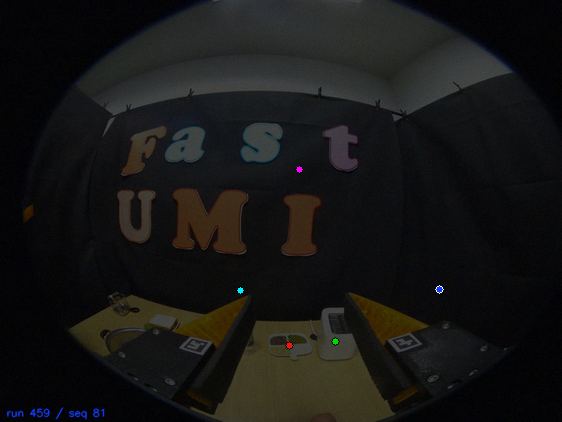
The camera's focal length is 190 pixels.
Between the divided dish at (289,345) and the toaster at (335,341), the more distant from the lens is the divided dish.
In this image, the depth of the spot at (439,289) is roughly 20.0 in.
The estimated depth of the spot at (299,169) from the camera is 32.6 in.
